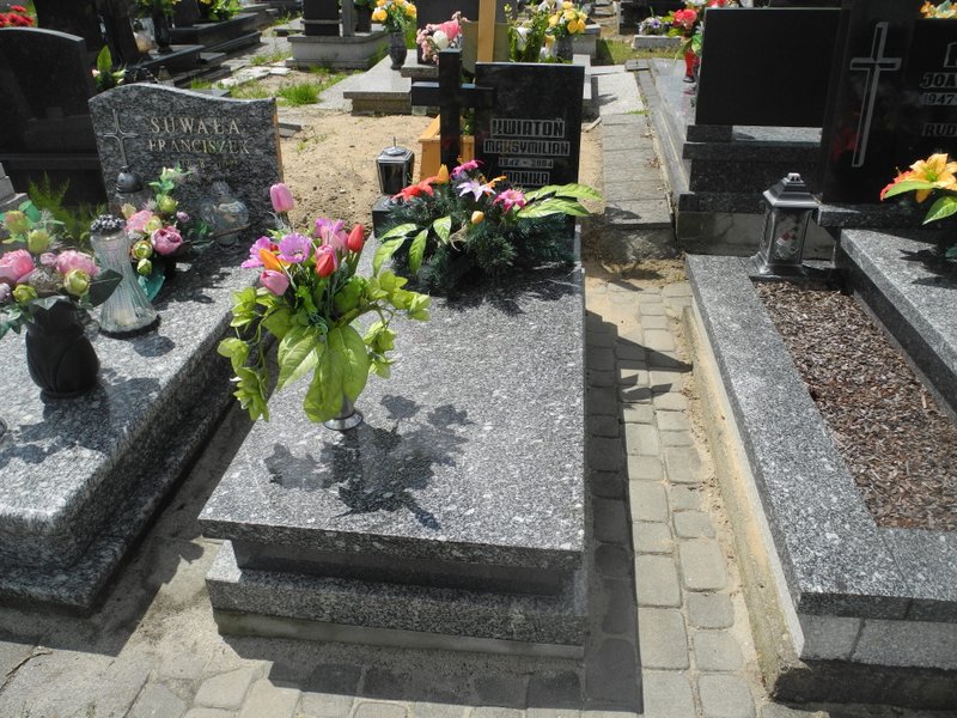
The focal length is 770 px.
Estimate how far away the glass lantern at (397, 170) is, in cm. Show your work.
Endpoints: (394, 137), (394, 195)
Actual span ≈ 24.0 cm
Apparent span = 195 - 137 = 58 px
Distance from the camera = focal length * actual span / apparent span = 770 * 24.0 / 58 = 318.6 cm
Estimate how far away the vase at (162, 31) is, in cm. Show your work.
Endpoints: (158, 9), (165, 53)
Actual span ≈ 38.6 cm
Apparent span = sqrt((165 - 158)^2 + (53 - 9)^2) = 45 px
Distance from the camera = focal length * actual span / apparent span = 770 * 38.6 / 45 = 660.5 cm
